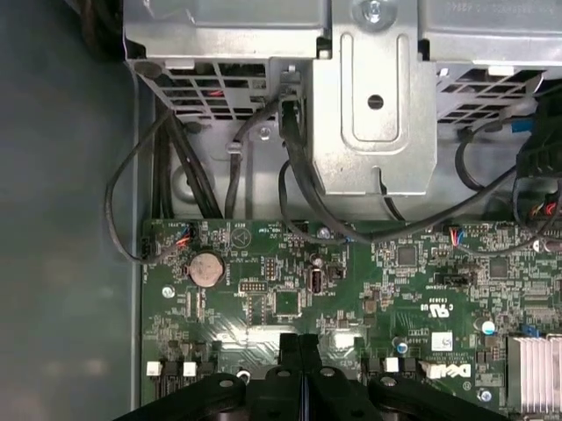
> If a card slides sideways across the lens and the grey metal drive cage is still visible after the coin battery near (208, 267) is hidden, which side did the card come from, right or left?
Left
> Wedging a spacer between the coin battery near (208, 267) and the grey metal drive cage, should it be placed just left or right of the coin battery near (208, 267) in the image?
Right
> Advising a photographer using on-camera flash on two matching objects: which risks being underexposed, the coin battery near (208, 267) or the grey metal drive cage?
The coin battery
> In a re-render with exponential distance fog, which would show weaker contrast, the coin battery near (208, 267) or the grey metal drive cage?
The coin battery
